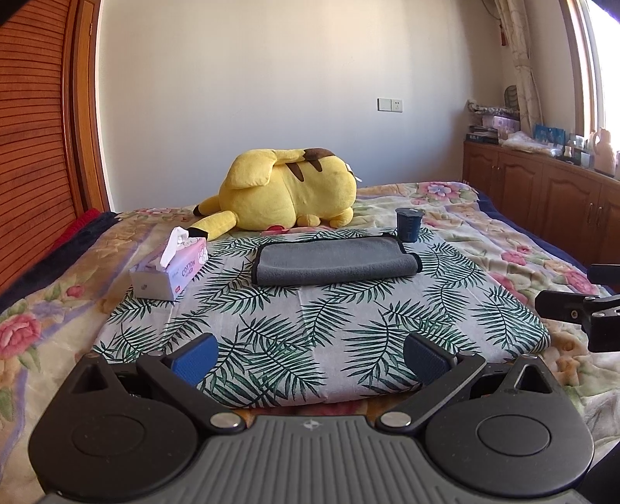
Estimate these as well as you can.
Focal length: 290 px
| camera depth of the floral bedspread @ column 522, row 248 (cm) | 63.4 |
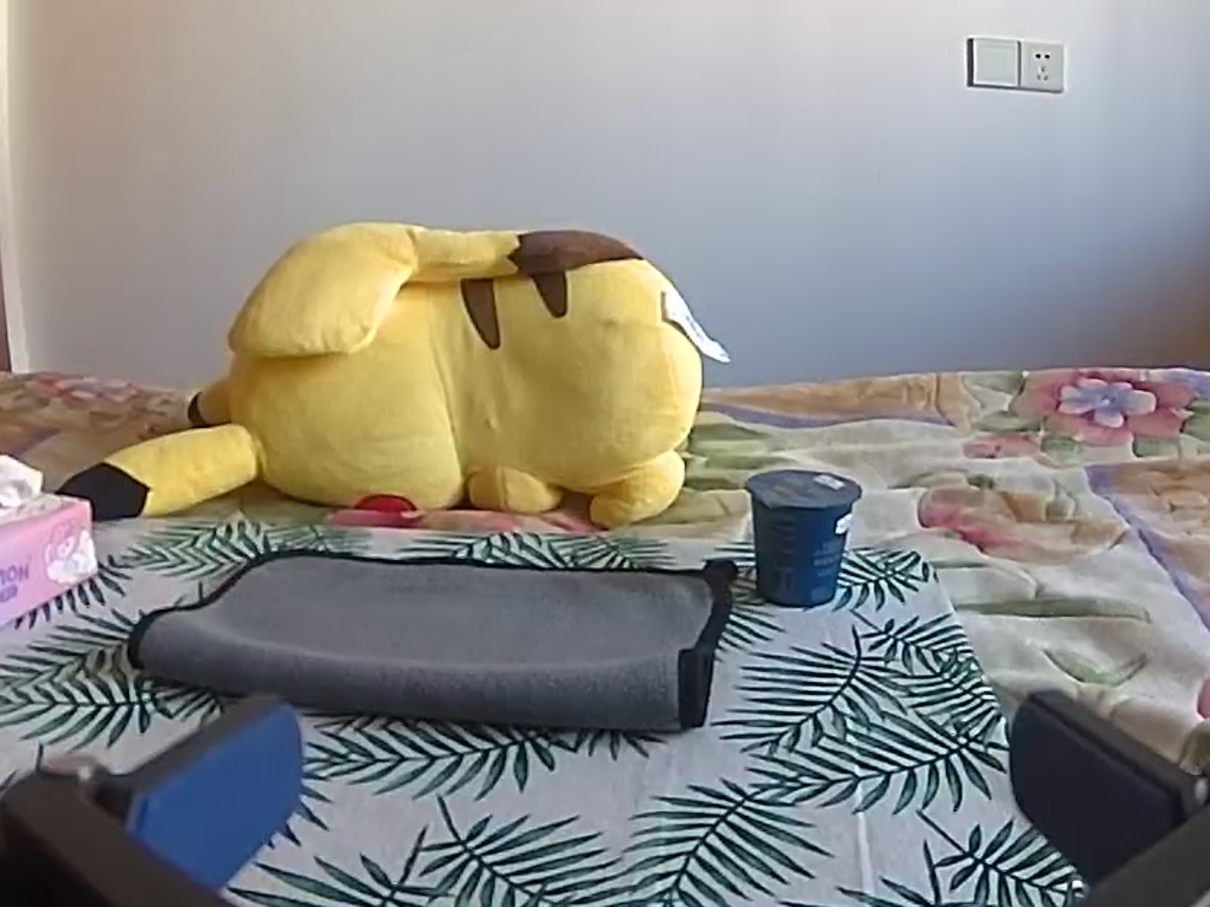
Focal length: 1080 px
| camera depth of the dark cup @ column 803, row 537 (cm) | 60.7 |
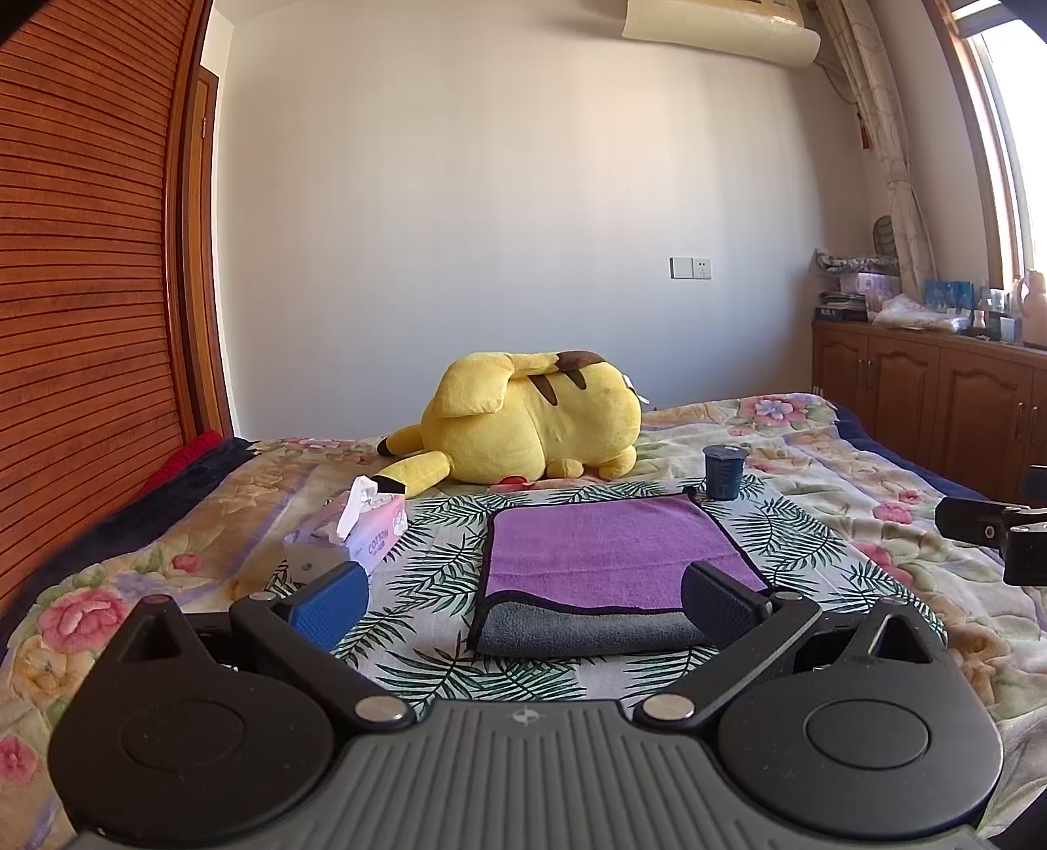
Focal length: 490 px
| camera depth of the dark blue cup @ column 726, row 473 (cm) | 64.1 |
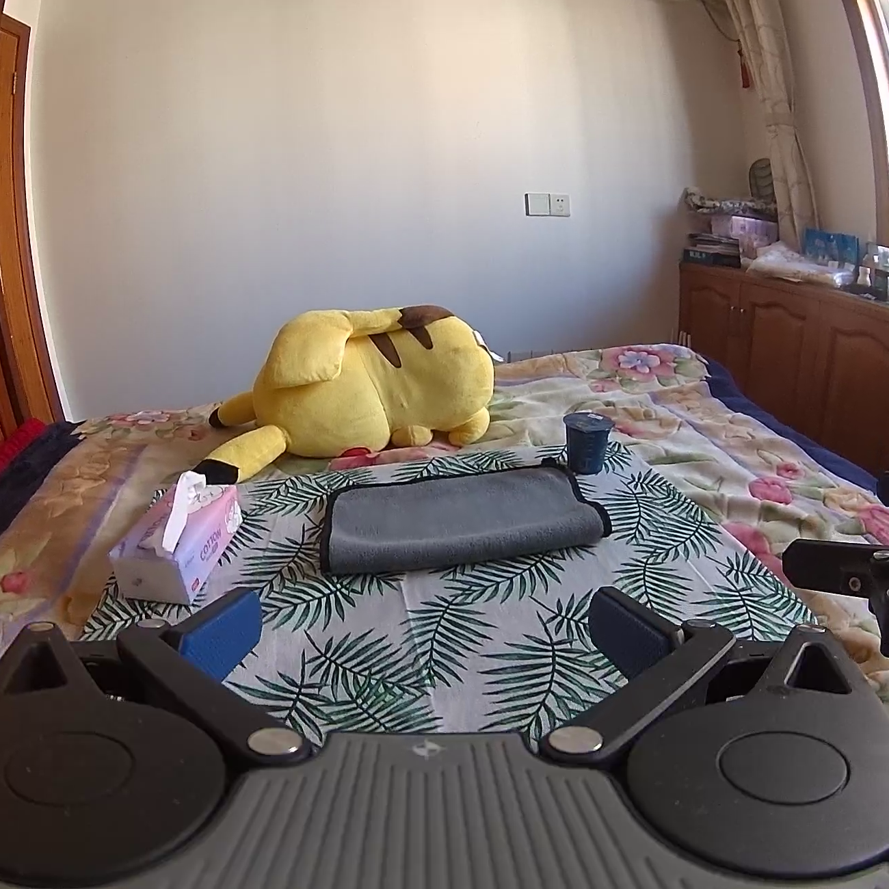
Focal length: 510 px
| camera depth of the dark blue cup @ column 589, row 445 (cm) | 62.8 |
